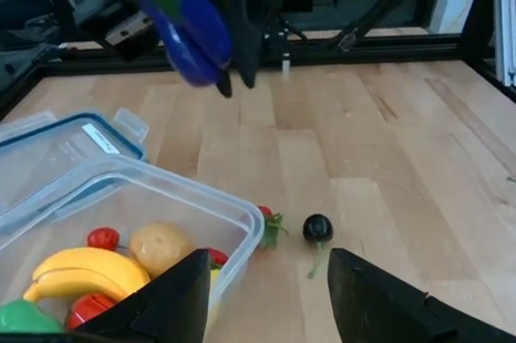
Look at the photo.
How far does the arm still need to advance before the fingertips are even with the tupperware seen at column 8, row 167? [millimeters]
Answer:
294 millimeters.
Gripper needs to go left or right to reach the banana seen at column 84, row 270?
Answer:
Left.
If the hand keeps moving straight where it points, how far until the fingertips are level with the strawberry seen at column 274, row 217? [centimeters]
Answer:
18.1 centimeters.
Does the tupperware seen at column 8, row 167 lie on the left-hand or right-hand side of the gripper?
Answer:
Left.
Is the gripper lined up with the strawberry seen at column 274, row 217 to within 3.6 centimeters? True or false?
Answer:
False.
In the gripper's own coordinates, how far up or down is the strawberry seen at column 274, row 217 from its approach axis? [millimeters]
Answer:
58 millimeters down.
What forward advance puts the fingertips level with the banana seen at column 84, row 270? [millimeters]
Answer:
128 millimeters.
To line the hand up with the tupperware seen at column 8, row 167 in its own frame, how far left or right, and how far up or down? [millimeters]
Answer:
272 millimeters left, then 45 millimeters down.
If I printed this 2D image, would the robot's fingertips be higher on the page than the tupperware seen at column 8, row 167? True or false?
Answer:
False.
